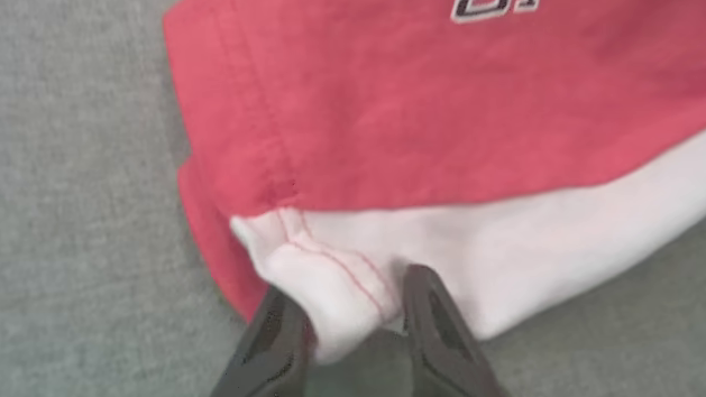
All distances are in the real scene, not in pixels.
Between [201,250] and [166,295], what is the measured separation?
0.036 ft

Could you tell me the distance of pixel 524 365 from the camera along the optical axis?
0.118 meters

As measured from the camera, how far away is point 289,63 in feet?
0.414

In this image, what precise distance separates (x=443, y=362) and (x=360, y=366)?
0.032 metres

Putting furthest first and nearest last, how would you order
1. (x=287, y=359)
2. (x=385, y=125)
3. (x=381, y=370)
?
1. (x=385, y=125)
2. (x=381, y=370)
3. (x=287, y=359)

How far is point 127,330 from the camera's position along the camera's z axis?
0.099 m

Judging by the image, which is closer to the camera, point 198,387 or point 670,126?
point 198,387

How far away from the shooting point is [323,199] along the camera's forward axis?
0.384 feet

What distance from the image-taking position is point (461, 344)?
3.34 inches

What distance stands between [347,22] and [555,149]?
61 millimetres

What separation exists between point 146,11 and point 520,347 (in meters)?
0.128

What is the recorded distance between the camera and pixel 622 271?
0.462ft

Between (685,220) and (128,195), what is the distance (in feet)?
0.420

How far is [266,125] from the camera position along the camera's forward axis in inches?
4.71

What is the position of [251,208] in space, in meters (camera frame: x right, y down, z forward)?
(-0.020, 0.002, 0.110)

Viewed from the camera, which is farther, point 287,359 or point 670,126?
point 670,126

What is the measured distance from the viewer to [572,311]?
0.426 ft

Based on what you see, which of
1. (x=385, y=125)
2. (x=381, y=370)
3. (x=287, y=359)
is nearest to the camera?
(x=287, y=359)

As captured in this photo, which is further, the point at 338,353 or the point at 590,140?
the point at 590,140

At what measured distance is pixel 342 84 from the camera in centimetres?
12.9

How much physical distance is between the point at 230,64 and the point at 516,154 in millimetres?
72

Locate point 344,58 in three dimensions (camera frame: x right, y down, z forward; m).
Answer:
(-0.002, -0.033, 0.131)

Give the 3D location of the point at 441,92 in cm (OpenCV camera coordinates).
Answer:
(2.2, -2.6, 13.8)
